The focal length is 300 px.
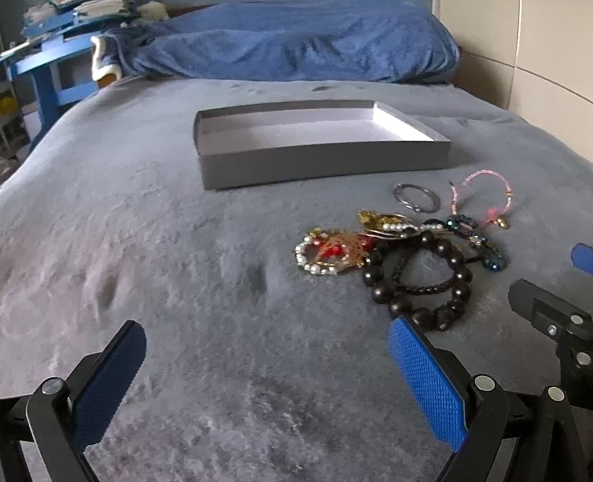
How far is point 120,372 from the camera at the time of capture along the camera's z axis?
0.080m

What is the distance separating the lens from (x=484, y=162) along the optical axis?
0.375 meters

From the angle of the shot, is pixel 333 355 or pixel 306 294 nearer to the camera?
pixel 333 355

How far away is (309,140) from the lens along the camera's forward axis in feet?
1.250

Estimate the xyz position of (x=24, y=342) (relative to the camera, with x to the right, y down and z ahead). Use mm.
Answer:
(-176, 69, 127)

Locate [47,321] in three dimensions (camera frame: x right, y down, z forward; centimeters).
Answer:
(-16.5, 5.5, 14.5)

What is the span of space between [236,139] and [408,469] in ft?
1.292

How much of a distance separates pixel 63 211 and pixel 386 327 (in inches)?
12.44

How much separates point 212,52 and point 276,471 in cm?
111.2

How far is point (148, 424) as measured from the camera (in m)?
0.109

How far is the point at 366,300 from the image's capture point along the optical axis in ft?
0.587

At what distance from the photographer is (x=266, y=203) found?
0.261 metres

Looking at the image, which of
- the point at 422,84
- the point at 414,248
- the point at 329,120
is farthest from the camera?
the point at 422,84

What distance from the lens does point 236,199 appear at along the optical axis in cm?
26.6

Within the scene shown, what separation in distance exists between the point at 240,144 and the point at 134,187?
0.150 m

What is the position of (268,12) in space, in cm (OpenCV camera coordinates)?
(-9.1, -94.1, 97.0)

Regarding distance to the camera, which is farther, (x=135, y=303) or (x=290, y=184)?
(x=290, y=184)

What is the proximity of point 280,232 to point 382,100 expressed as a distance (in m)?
0.561

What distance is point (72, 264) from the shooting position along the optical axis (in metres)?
0.190

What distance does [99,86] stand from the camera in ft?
2.640

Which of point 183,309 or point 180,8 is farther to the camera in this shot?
point 180,8

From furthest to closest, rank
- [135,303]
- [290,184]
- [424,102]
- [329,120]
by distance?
[424,102], [329,120], [290,184], [135,303]

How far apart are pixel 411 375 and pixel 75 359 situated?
6.78 inches
